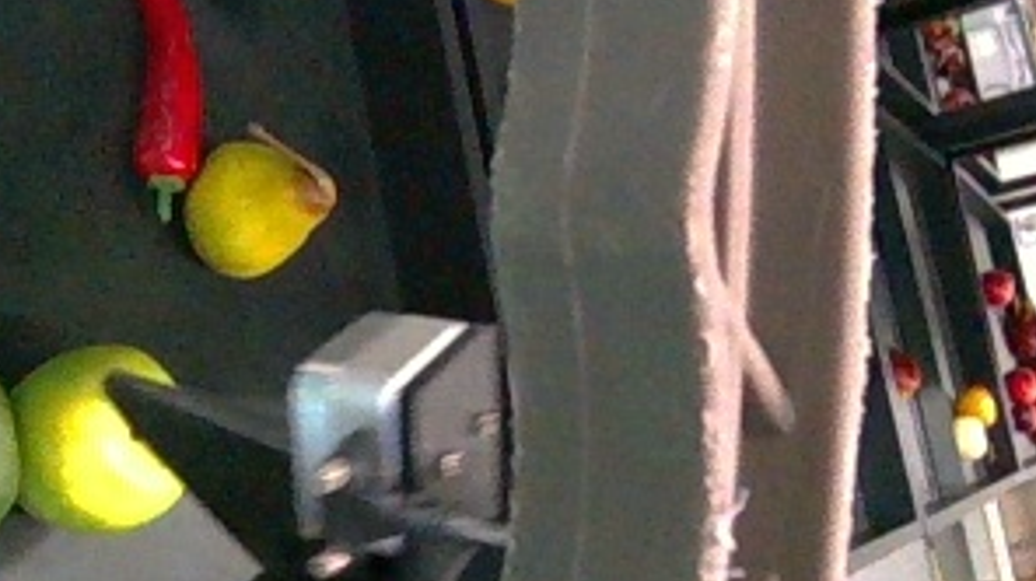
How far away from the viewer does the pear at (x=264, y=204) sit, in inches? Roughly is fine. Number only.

28

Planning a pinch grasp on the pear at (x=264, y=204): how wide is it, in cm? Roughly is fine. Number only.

8

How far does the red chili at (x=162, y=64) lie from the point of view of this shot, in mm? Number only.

725

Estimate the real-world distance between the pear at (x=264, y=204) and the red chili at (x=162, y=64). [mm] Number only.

91

